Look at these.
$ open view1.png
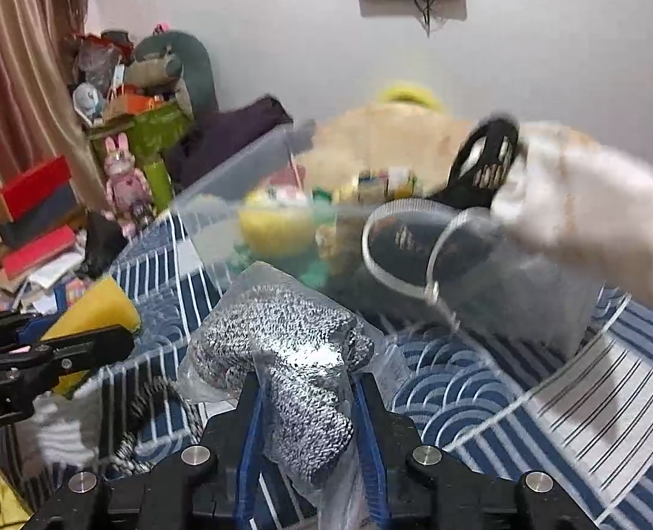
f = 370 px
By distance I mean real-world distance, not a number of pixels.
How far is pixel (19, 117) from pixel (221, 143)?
131.7 centimeters.
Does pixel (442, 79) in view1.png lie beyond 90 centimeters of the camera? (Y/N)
Y.
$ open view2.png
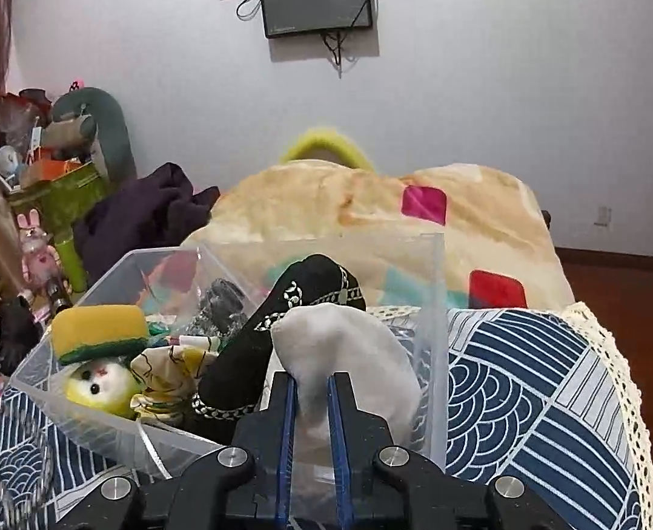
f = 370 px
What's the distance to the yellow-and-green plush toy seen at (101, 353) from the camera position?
19.1 centimeters.
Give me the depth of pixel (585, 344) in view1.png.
16.9 centimeters.
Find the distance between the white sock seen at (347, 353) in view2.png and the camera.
11.9 centimeters.
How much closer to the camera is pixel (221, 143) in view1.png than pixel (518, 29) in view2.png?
32.8 centimeters.
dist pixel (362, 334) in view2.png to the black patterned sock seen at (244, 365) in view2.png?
5.7 centimeters.
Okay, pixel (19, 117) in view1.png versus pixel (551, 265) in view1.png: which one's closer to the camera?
Pixel (551, 265) in view1.png.
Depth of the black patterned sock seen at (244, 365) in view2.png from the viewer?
15.2 centimeters.
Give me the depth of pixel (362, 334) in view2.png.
12.6 centimeters.
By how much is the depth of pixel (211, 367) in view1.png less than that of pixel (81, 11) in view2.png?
107.8 centimeters.
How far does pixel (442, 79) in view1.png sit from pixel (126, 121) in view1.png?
131.4 centimeters.
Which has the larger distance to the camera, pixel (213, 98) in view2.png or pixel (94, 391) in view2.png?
Pixel (213, 98) in view2.png.
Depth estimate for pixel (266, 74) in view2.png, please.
134.7 centimeters.
